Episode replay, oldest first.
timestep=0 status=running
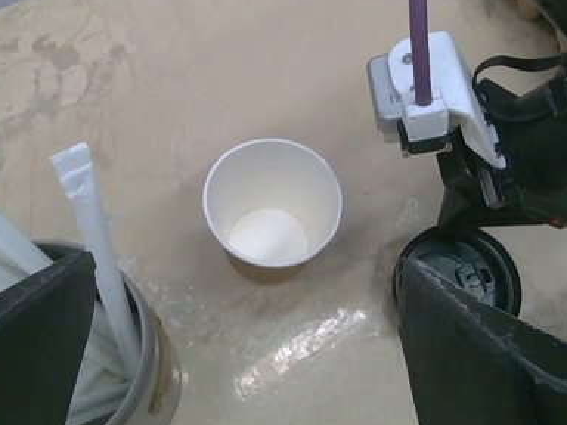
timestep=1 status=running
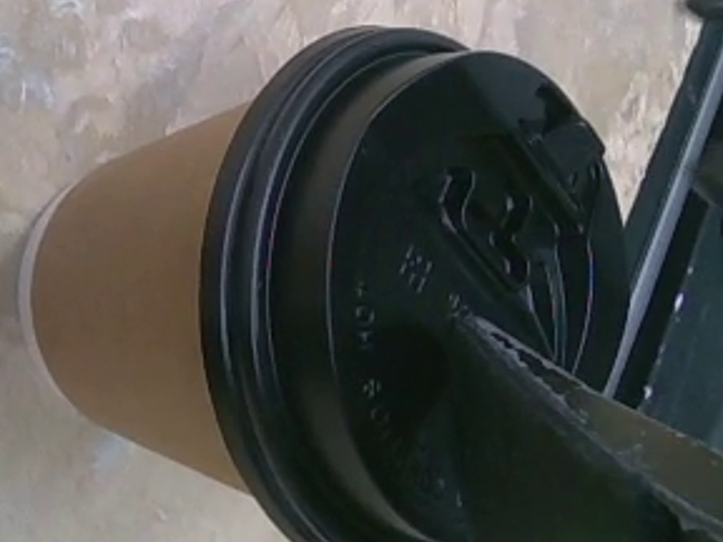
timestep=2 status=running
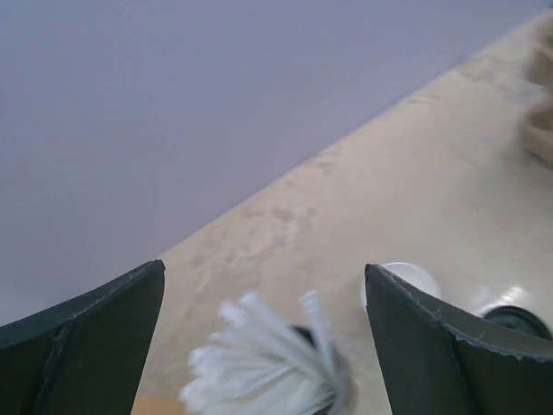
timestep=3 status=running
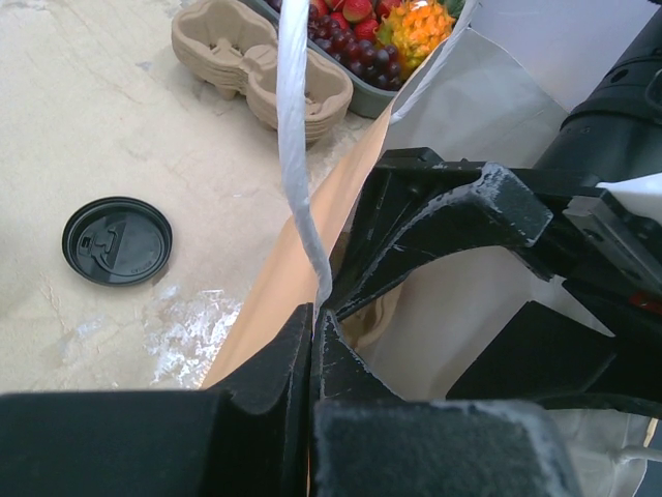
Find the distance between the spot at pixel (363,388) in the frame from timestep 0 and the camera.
The spot at pixel (363,388) in the frame from timestep 0 lies at roughly 41.2cm from the camera.
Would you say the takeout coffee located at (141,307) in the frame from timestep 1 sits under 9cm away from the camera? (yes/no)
no
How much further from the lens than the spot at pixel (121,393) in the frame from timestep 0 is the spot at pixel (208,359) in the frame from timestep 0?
The extra depth of the spot at pixel (208,359) in the frame from timestep 0 over the spot at pixel (121,393) in the frame from timestep 0 is 10.5cm.
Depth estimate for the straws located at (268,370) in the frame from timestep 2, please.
The straws located at (268,370) in the frame from timestep 2 sits 36.2cm from the camera.
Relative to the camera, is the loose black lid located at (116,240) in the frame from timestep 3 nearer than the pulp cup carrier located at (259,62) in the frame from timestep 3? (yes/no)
yes
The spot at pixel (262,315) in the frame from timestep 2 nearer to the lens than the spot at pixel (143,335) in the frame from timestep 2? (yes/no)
no
